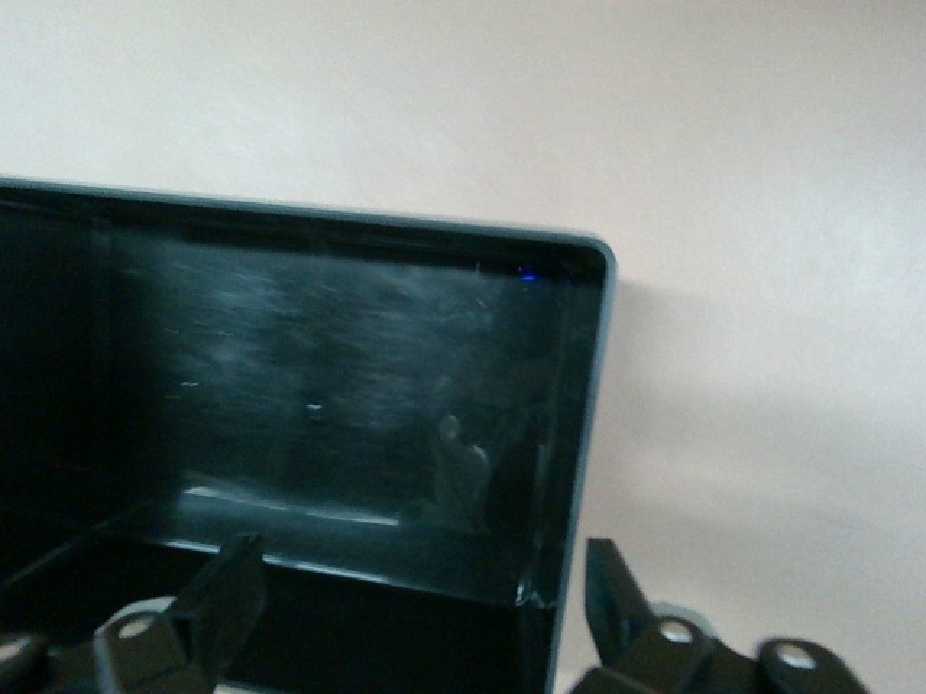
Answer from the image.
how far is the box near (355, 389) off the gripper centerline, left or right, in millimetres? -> Left 55 mm
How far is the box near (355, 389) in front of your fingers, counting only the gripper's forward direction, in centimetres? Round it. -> 18 cm
